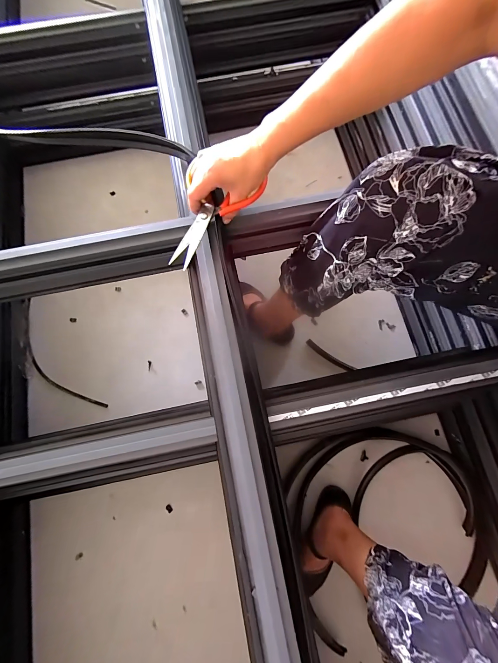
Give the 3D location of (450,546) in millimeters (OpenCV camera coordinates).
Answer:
(468, 501, 642)

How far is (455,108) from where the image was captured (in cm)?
58.3

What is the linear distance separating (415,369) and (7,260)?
2.402ft

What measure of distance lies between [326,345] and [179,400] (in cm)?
44.7

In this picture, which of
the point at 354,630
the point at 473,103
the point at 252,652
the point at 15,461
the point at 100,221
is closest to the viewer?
the point at 252,652

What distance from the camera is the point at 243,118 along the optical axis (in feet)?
3.12

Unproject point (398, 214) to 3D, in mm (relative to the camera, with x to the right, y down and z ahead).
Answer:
(178, -139, 329)

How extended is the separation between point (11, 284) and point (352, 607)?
100.4cm

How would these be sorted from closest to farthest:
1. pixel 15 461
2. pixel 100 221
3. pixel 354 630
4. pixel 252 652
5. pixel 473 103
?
pixel 252 652 < pixel 15 461 < pixel 473 103 < pixel 354 630 < pixel 100 221

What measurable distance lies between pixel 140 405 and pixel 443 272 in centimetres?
73.3

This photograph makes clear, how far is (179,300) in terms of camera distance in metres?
0.82

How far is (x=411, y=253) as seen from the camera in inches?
14.12

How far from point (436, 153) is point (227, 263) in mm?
328

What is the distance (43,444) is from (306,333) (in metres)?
0.67

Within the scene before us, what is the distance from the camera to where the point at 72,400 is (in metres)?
0.75

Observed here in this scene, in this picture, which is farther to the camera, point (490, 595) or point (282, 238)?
point (490, 595)

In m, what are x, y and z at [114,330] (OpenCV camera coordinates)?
(-0.399, -0.003, 0.820)

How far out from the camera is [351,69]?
0.883ft

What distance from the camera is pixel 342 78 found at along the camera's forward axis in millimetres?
276

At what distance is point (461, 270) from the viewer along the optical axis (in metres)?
0.35

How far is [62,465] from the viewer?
434 millimetres

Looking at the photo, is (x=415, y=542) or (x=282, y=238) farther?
(x=415, y=542)
